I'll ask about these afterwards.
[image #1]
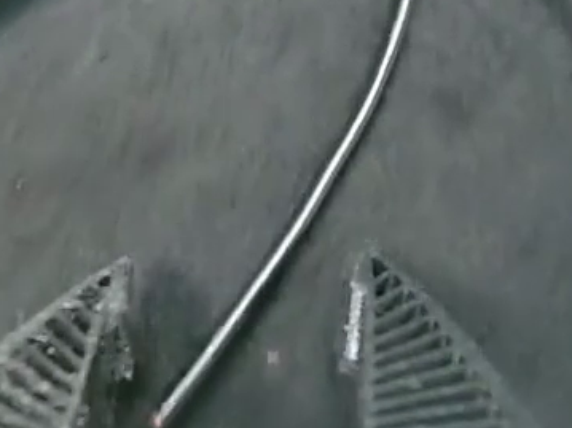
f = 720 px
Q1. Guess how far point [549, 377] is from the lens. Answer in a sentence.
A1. It's about 0.137 m away.

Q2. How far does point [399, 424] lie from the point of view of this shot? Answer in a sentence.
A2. Point [399, 424] sits about 0.093 m away.

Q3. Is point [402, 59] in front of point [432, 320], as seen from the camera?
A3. nope

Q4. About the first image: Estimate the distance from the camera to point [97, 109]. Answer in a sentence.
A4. I'd estimate 0.129 m.

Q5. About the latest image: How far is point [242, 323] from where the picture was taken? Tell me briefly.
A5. Maybe 0.129 m.

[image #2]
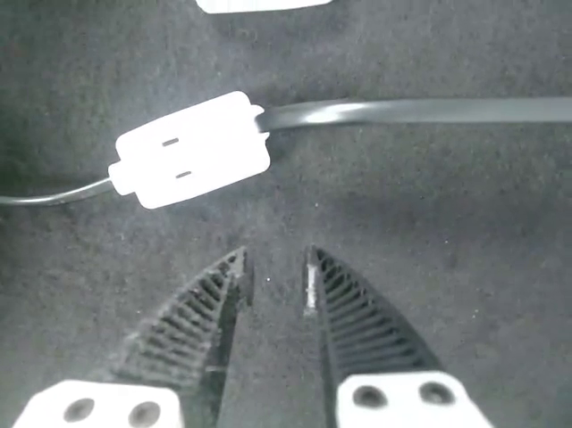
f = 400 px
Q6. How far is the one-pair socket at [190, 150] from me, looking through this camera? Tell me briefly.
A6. 0.138 m from the camera.

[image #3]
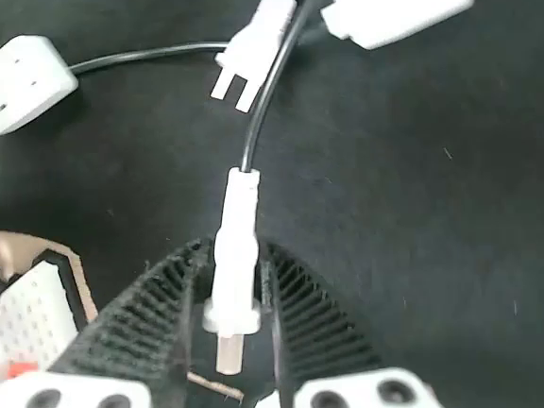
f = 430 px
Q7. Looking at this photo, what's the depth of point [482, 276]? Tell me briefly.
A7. Maybe 0.231 m.

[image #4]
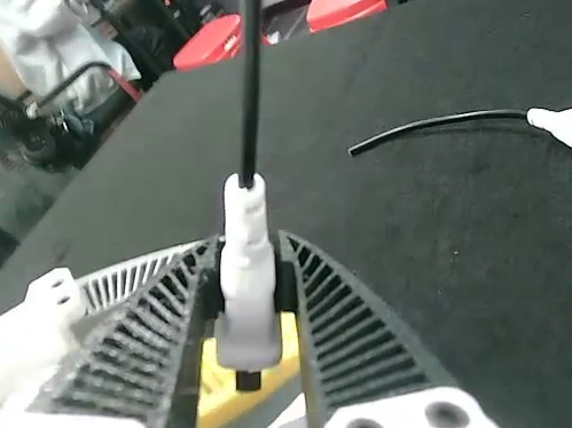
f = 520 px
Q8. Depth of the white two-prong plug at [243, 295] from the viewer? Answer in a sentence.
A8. It's roughly 0.122 m from the lens.

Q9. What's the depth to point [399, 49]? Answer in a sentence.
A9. The camera is 0.423 m from point [399, 49].

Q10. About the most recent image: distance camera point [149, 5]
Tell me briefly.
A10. Approximately 1.981 m.

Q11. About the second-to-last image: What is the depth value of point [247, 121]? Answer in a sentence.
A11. The camera is 0.215 m from point [247, 121].

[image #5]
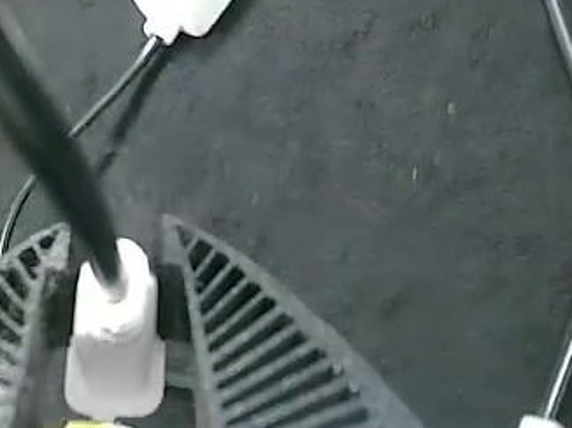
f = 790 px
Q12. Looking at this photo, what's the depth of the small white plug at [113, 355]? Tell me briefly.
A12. About 0.117 m from the camera.

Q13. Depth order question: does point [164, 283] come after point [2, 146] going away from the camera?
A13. nope

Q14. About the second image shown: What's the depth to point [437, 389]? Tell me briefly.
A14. Approximately 0.078 m.

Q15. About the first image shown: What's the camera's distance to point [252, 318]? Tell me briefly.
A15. Depth: 0.130 m.

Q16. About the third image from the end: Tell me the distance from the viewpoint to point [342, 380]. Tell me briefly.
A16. Looks like 0.080 m.

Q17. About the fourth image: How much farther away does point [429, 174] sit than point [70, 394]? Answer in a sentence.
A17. It's 0.226 m farther away.

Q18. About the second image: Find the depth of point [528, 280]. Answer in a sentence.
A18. I'd say 0.173 m.

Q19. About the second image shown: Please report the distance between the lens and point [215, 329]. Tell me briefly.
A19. About 0.096 m.

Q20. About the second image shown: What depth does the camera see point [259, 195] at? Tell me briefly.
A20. About 0.164 m.

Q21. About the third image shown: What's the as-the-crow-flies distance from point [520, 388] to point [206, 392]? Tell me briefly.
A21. roughly 0.184 m

